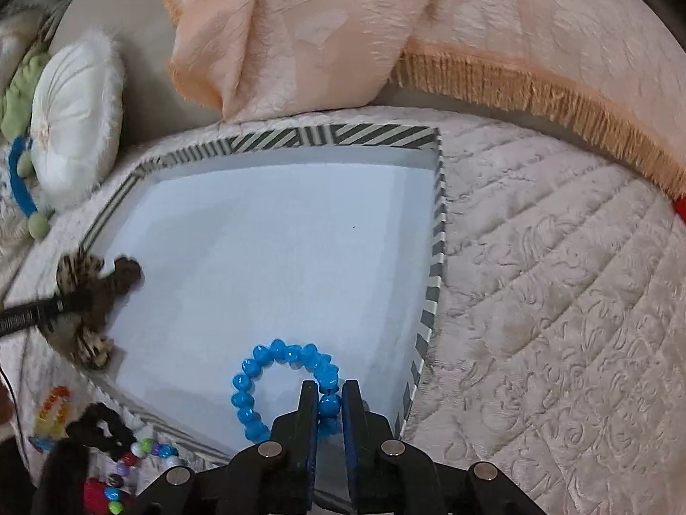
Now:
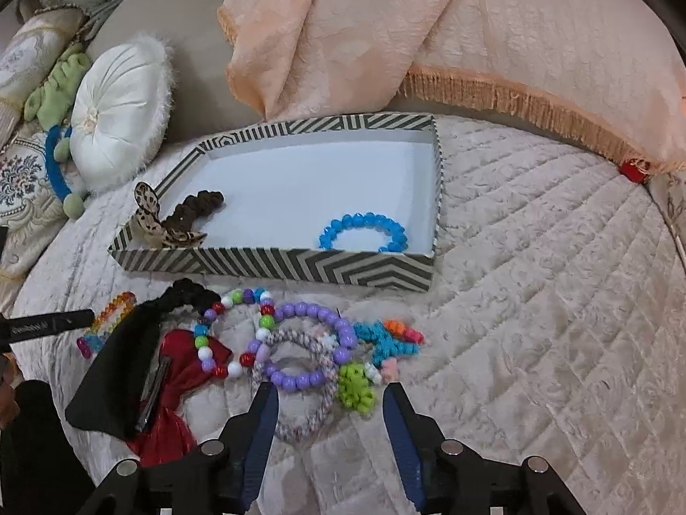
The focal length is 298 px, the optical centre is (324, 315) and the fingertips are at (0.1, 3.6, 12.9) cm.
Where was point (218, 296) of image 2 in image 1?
[132, 436]
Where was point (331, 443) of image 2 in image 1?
out of view
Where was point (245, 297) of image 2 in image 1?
[154, 450]
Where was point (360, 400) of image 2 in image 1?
out of view
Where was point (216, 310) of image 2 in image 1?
[128, 462]
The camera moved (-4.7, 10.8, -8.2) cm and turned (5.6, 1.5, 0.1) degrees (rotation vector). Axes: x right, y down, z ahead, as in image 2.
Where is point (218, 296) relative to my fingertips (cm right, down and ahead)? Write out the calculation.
Match in image 1: (132, 436)
Lens distortion: too large to triangulate
Estimated depth ≈ 21.9 cm
Right of the camera ≈ -8.1 cm
Down from the camera ≈ -1.5 cm
From the fingertips = (right, down, depth) − fingertips = (-8.1, -1.5, 21.9) − (0.1, 3.6, 12.9) = (-8.2, -5.1, 9.0) cm
Would the fingertips close on that exact spot? no
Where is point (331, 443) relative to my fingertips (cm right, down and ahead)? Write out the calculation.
Match in image 1: out of view, so can't triangulate
Estimated depth ≈ 14.9 cm
Right of the camera ≈ 0.4 cm
Down from the camera ≈ 6.9 cm
From the fingertips = (right, down, depth) − fingertips = (0.4, 6.9, 14.9) − (0.1, 3.6, 12.9) = (0.3, 3.3, 2.0) cm
Would the fingertips close on that exact spot? no
